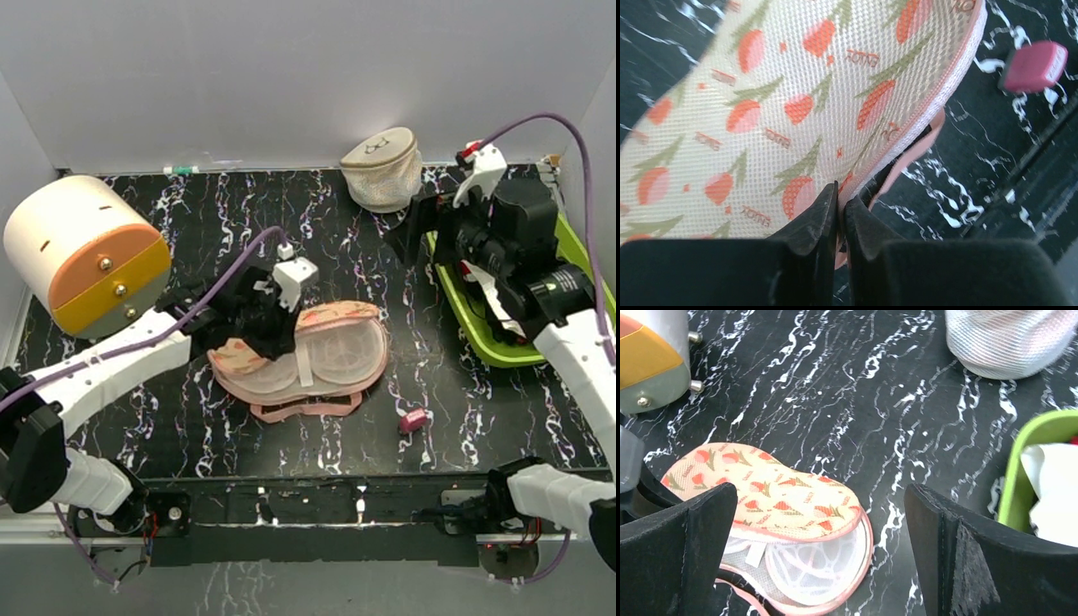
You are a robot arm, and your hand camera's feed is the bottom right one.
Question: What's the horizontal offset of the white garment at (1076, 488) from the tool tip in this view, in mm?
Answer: 229 mm right or so.

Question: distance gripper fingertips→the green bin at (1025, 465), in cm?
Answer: That's about 26.3 cm.

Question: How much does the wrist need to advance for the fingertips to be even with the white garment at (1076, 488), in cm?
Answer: Roughly 6.1 cm ahead of the tips.

